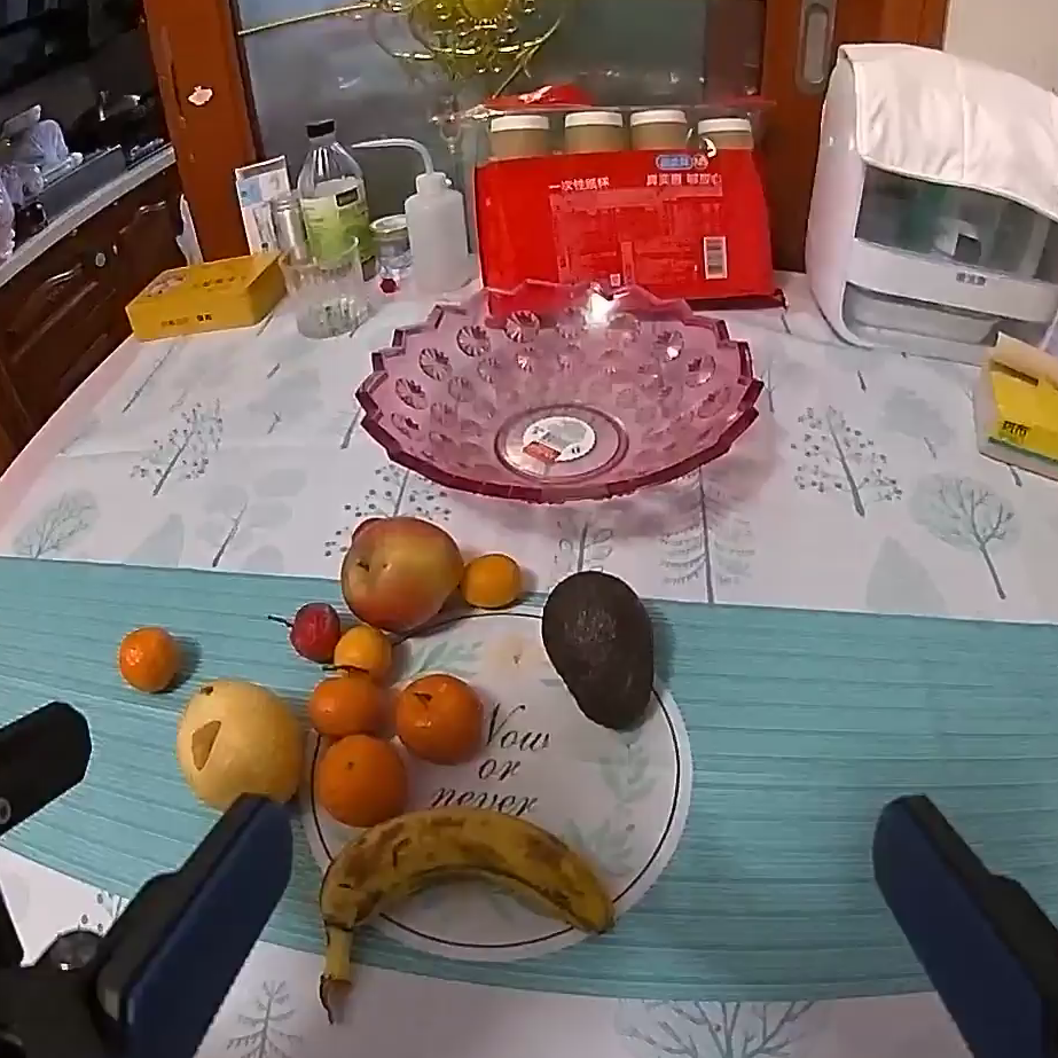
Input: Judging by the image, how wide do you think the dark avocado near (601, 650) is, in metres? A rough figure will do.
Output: 0.05 m
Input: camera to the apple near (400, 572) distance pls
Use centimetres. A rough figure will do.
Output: 36 cm
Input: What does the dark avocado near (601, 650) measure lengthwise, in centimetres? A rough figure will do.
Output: 8 cm
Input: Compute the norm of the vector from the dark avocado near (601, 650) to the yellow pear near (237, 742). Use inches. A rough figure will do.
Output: 7 in
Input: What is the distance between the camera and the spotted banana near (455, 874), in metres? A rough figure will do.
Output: 0.31 m
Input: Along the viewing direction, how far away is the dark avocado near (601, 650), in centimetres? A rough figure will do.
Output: 34 cm
